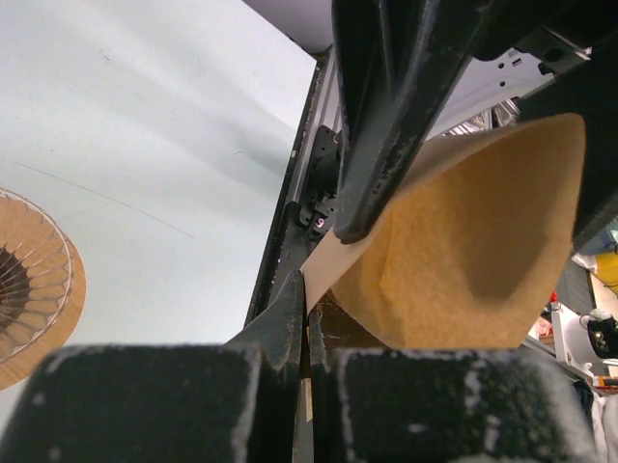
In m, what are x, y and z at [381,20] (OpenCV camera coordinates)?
(0.018, -0.054, 0.095)

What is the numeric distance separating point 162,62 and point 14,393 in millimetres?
414

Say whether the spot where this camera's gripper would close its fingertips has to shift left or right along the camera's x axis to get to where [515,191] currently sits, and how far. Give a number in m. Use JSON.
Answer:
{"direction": "right", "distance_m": 0.064}

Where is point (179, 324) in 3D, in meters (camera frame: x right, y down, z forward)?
(-0.148, 0.101, 0.418)

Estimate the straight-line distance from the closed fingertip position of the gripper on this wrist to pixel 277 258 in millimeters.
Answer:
377

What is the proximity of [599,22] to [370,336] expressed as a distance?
131 mm

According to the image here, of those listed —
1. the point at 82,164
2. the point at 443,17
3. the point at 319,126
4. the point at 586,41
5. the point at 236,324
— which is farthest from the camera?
the point at 319,126

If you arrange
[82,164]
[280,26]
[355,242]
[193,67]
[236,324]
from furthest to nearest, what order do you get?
[280,26] → [193,67] → [236,324] → [82,164] → [355,242]

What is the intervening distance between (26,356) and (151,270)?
0.656ft

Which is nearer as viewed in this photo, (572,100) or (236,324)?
(572,100)

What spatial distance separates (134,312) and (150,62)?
0.33 meters

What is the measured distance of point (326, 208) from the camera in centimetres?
58.5

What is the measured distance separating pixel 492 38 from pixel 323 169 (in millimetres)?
464

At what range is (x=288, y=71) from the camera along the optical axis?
65.3 centimetres

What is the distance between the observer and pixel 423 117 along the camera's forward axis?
82 millimetres

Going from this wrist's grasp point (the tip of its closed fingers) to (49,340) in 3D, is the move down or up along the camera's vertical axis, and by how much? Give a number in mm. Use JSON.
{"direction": "down", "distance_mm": 48}

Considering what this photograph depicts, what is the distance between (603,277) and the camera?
3.45 metres

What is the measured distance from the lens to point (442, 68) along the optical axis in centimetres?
7.8

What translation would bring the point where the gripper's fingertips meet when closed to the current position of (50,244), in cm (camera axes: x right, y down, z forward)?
(-16.9, -1.1, 9.5)

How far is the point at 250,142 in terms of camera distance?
557 mm

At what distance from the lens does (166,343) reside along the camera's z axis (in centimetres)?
40.4

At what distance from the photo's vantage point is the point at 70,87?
1.383ft

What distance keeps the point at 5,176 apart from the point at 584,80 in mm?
451

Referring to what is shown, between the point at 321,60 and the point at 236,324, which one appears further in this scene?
the point at 321,60

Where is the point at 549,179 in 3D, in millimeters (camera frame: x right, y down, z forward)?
(68, -16, 107)

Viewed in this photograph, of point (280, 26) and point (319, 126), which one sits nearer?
point (319, 126)

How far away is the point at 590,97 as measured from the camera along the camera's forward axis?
10.9cm
